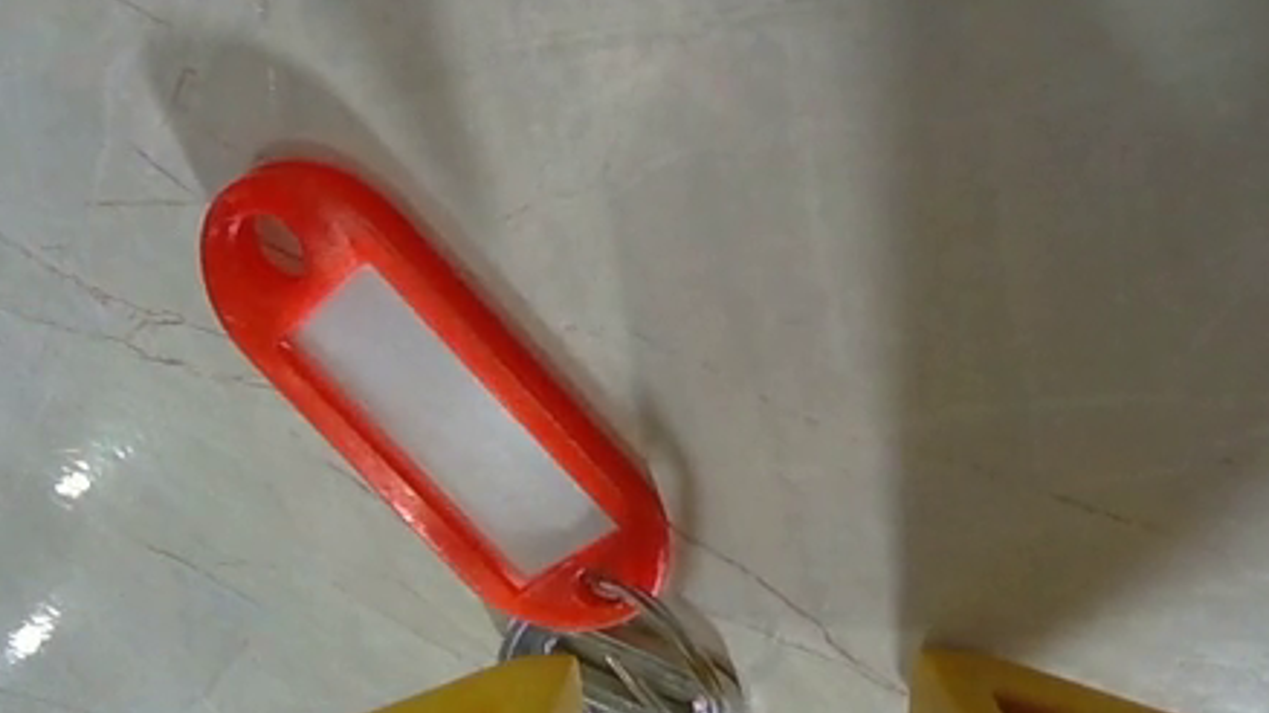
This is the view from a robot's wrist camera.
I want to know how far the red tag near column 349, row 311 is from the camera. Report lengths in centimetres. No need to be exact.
Close to 10 cm.
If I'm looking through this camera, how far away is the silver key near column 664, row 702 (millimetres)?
106 mm or so.
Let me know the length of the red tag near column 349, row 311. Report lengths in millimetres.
around 45 mm
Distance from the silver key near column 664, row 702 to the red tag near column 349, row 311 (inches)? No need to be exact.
I'd say 2 in.
